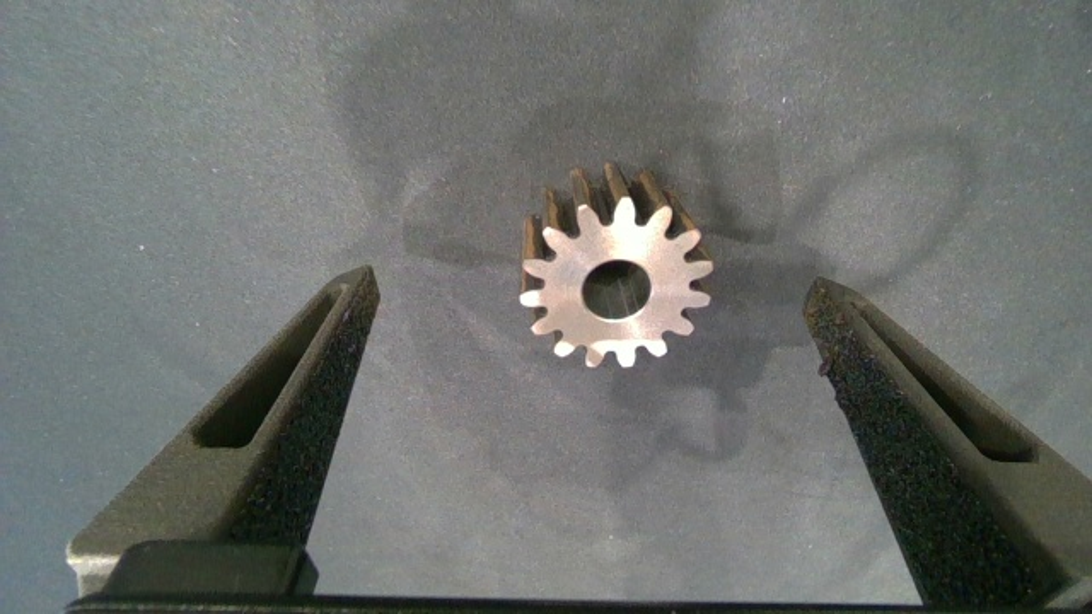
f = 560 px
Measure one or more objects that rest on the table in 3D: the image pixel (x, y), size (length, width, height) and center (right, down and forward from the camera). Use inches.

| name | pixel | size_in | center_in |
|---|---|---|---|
| metal gear | [616, 268] | [1.6, 1.6, 1.0] | [0.6, -0.5, 5.1] |

